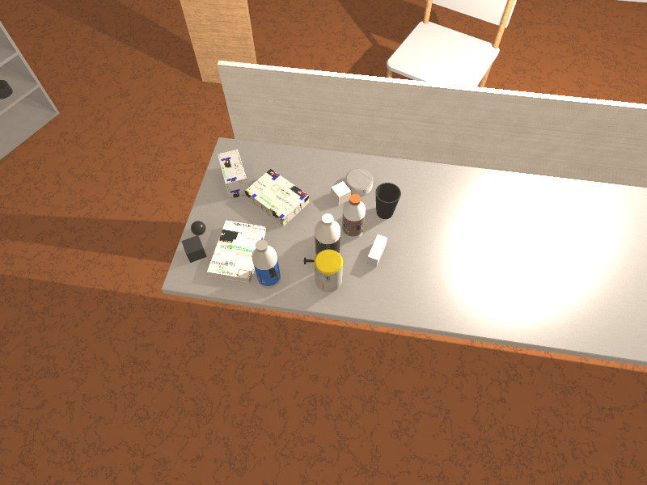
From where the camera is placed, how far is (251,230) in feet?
4.476

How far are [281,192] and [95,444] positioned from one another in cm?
127.6

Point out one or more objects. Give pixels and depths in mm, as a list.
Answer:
- bottle [327, 234]: 1224 mm
- block [377, 250]: 1308 mm
- box [233, 173]: 1410 mm

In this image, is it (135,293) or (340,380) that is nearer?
(340,380)

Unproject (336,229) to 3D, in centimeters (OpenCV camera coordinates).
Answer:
(3.2, -3.2, 123.0)

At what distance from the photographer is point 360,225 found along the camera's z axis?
132.4 centimetres

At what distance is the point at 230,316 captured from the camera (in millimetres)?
2113

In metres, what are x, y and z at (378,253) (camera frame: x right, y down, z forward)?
(0.150, 0.030, 1.304)

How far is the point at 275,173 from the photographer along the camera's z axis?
1.457m

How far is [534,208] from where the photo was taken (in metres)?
1.427

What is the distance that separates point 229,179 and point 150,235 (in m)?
1.111

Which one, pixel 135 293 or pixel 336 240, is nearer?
pixel 336 240

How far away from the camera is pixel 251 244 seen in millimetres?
1340

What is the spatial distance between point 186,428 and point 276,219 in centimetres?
100.9

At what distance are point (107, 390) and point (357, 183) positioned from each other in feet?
4.473

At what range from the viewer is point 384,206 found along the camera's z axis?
4.415ft

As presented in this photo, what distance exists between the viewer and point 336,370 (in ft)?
6.505
